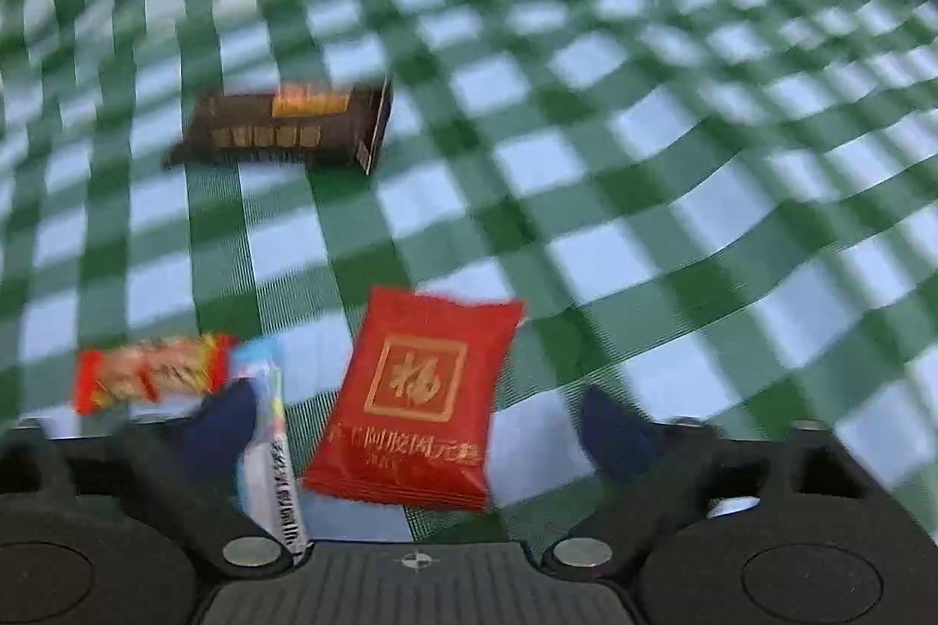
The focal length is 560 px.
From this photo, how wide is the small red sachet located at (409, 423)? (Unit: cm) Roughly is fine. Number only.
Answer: 5
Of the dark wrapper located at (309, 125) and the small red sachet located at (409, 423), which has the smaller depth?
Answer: small red sachet
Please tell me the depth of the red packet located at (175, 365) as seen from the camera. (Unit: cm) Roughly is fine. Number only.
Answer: 19
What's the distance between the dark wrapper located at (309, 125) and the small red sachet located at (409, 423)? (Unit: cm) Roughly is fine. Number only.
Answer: 15
